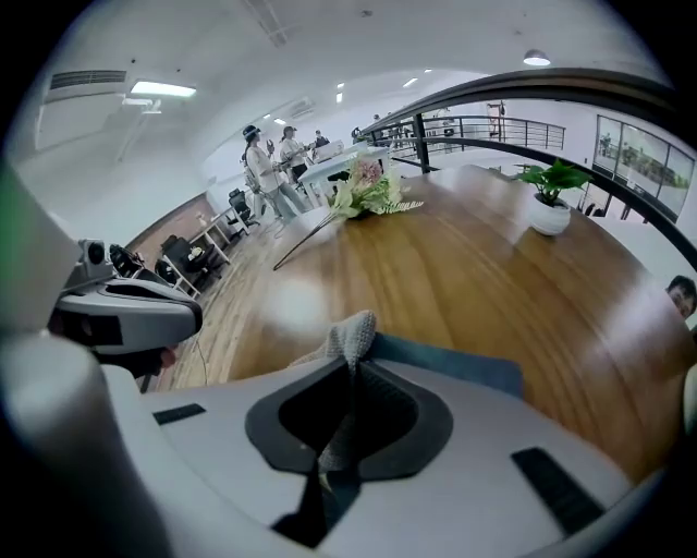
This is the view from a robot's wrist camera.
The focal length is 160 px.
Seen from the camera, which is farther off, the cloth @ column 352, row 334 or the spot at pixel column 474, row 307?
The spot at pixel column 474, row 307.
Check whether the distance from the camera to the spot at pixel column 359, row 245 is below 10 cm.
No.
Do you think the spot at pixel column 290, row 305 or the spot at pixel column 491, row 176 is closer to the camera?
The spot at pixel column 290, row 305.
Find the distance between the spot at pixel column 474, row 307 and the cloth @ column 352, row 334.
10.8 cm.
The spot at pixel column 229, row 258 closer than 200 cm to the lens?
No.
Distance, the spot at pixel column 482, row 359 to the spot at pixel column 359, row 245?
20.4 cm.
